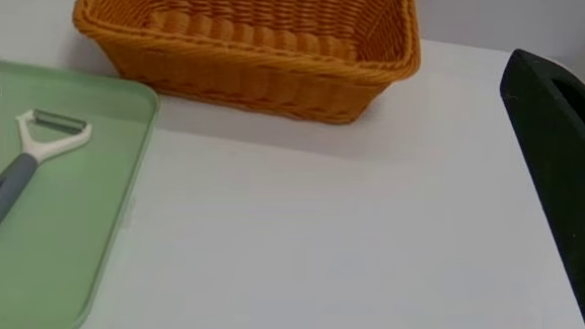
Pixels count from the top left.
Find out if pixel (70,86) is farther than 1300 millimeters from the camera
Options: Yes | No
No
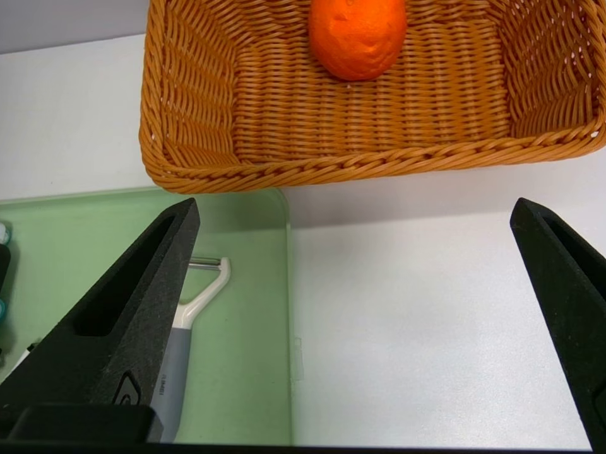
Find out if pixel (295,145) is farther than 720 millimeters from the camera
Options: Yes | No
No
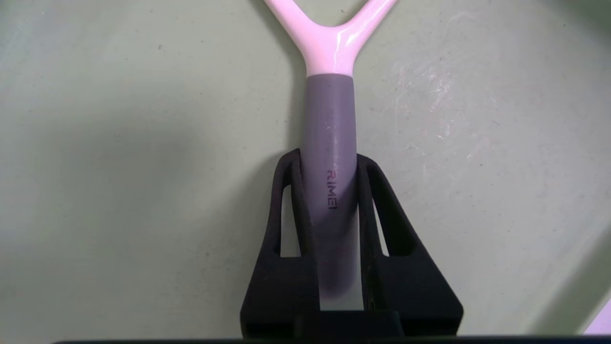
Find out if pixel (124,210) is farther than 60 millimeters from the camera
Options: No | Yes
Yes
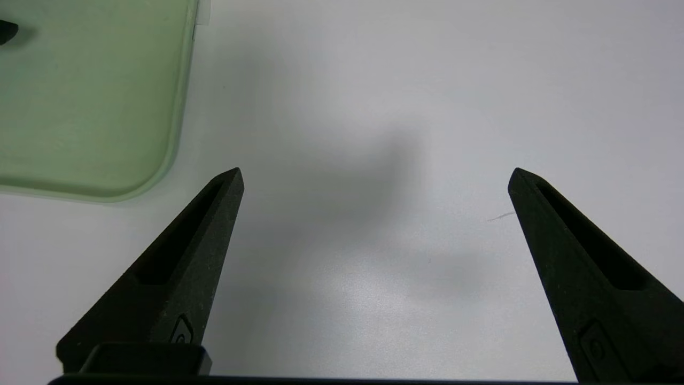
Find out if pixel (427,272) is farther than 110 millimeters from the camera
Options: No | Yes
Yes
